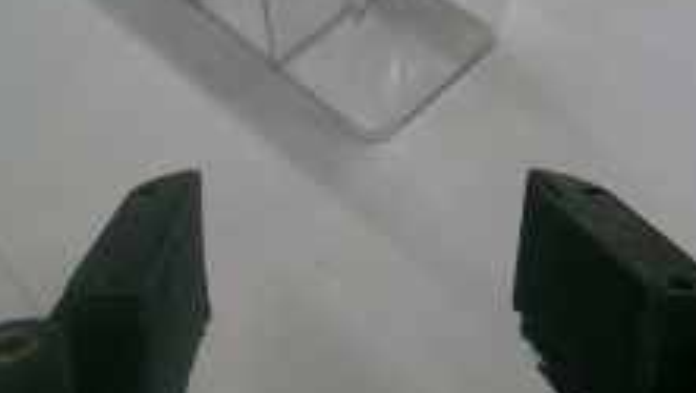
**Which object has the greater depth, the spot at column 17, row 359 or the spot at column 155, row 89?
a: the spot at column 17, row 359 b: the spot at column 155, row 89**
b: the spot at column 155, row 89

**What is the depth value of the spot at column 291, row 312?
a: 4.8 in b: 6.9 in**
b: 6.9 in

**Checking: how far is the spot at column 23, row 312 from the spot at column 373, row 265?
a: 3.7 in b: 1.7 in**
a: 3.7 in

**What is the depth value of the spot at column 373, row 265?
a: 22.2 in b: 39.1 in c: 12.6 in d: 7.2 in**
d: 7.2 in

